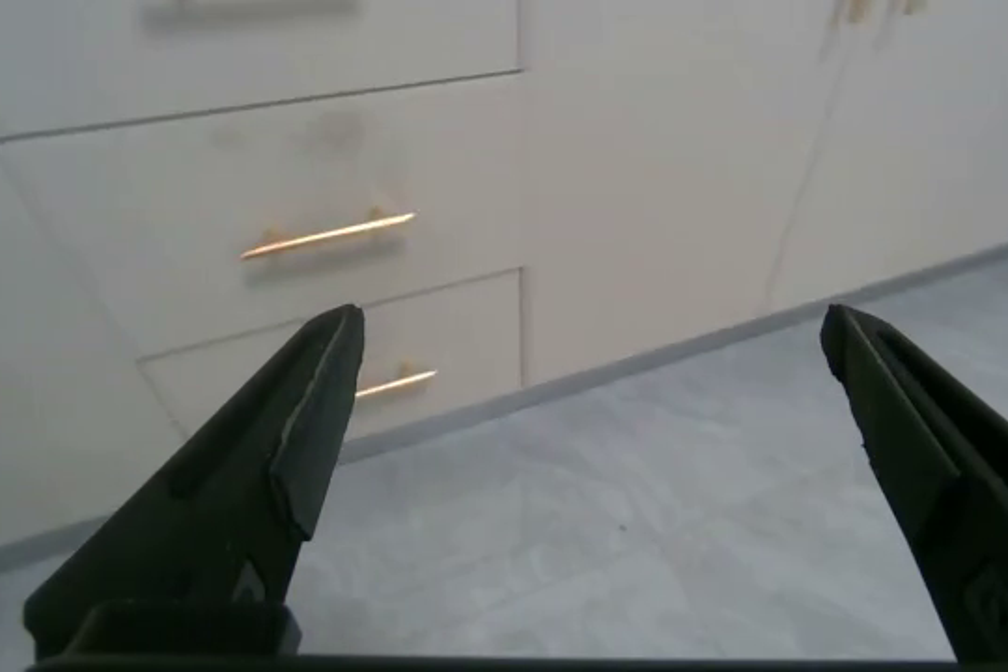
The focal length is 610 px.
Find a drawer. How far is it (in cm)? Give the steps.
Pixel: (163, 196)
Endpoints: (74, 249), (520, 189)
Span in pixels = √((520 − 74)² + (249 − 189)²) = 450 px
Actual span ≈ 39.1 cm
Distance = focal length × actual span / span in pixels = 610 × 39.1 / 450 = 53.0 cm
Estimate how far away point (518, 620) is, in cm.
73.9
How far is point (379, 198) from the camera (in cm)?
57.7
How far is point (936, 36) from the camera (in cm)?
74.9
